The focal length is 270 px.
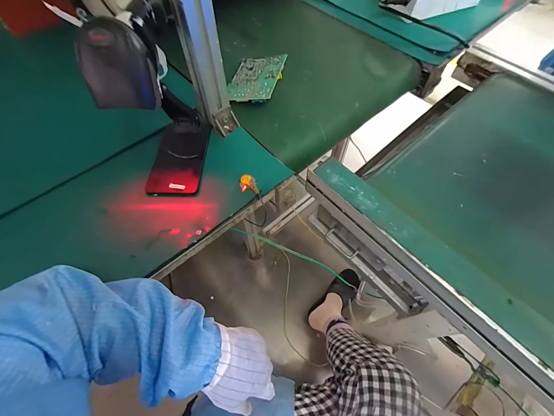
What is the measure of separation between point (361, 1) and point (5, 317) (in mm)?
871

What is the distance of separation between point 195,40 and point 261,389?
0.463 meters

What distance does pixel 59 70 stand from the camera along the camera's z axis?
0.570m

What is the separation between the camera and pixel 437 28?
1.878 feet

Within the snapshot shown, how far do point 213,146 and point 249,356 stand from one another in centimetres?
32.1

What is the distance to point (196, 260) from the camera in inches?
49.61

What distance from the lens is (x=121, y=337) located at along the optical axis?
0.270 meters

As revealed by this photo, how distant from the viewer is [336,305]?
2.901 feet

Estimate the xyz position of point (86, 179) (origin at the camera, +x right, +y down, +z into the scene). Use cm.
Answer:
(-31.6, -4.7, 44.1)

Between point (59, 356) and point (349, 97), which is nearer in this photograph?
point (59, 356)

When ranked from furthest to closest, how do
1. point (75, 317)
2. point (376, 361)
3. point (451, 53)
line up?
point (451, 53)
point (376, 361)
point (75, 317)

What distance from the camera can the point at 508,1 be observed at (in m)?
0.645

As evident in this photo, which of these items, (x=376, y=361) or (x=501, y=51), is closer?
(x=376, y=361)

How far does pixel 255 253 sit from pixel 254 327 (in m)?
0.291

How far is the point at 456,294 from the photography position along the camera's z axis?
0.995ft

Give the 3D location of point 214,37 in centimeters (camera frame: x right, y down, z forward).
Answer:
(-8.6, -23.4, 36.5)

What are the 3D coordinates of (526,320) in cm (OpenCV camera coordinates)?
(26.7, 12.1, 28.5)

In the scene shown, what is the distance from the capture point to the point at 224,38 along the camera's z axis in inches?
23.78

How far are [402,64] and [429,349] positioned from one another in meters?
1.014

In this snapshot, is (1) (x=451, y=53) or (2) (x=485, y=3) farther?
(2) (x=485, y=3)

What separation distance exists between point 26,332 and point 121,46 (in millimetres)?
272

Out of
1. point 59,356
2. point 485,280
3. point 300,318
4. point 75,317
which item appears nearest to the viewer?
point 59,356

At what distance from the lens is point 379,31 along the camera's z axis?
1.998 ft
